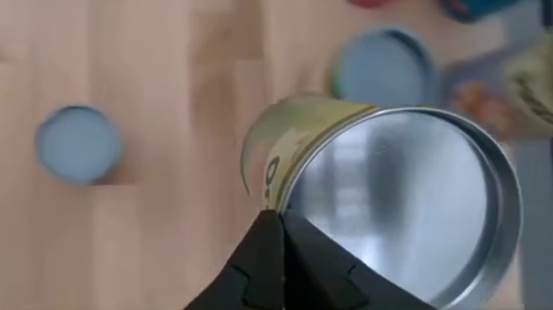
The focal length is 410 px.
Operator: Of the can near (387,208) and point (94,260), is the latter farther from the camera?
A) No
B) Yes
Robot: B
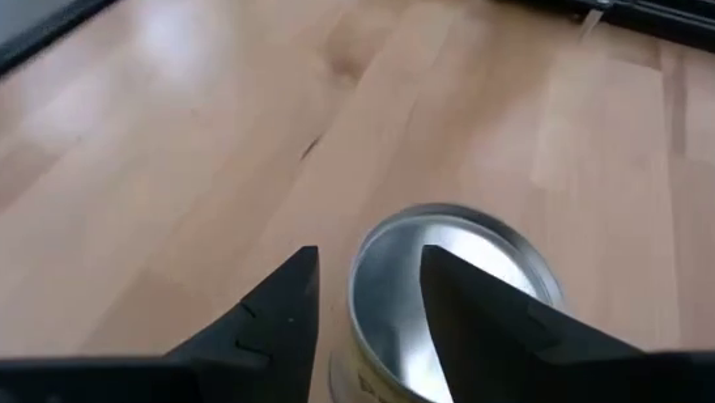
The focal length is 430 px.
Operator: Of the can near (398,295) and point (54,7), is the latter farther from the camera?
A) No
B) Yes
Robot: B
